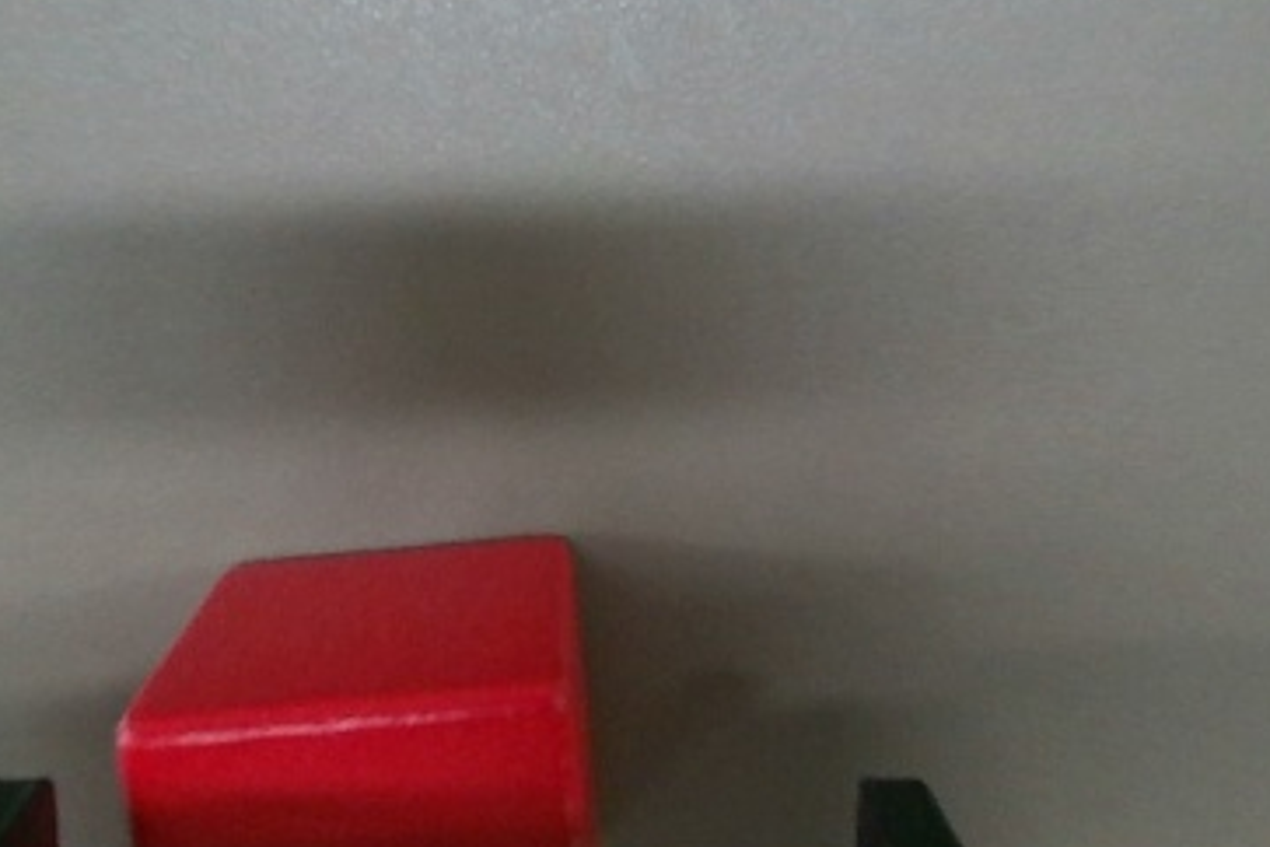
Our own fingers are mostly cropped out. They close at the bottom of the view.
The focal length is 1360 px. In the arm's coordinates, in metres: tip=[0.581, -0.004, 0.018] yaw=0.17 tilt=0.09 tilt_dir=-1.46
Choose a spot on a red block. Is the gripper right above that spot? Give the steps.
Red block: pixel (351, 757)
Spot straight below the gripper: (461, 811)
Error right in the picture ≈ -0.009 m
Error up in the picture ≈ 0.017 m
Picture right, in the arm's axes = (cos(yaw), sin(yaw)) = (cos(0.17), sin(0.17)) = (0.986, 0.169)
Picture up, in the arm's axes = (-sin(yaw), cos(yaw)) = (-0.169, 0.986)
Move = error right × picture right + error up × picture up = -0.009 × (0.986, 0.169) + 0.017 × (-0.169, 0.986) = (-0.012, 0.015) m
New position = tip + move = (0.581, -0.004) + (-0.012, 0.015) = (0.569, 0.011) m
Distance to move = √((-0.012)² + 0.015²) = 0.019 m
Lined up (within 0.02 m)? 0.019 < 0.02, so yes
